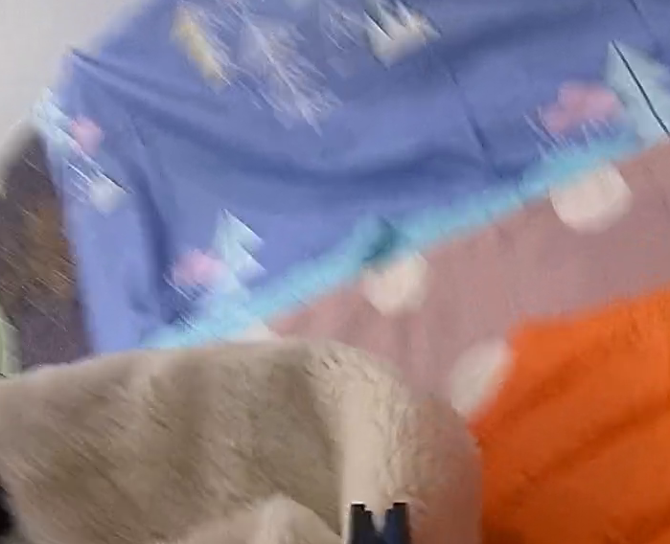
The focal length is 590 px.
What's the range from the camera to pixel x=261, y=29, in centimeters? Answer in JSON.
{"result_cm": 79.2}
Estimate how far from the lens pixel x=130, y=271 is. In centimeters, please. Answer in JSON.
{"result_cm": 98.9}
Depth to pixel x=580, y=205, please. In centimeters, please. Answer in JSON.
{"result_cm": 47.0}
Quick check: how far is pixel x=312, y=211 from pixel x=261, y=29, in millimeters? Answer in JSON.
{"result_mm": 280}
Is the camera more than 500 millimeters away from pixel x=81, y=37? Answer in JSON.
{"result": true}
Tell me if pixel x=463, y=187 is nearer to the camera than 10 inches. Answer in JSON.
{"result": false}
